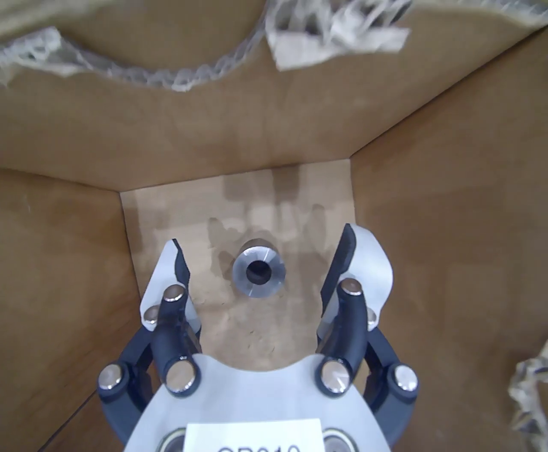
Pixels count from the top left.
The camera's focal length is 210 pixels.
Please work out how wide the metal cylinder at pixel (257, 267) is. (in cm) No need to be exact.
Approx. 4 cm.
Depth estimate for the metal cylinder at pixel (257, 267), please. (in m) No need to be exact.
Approx. 0.16 m.
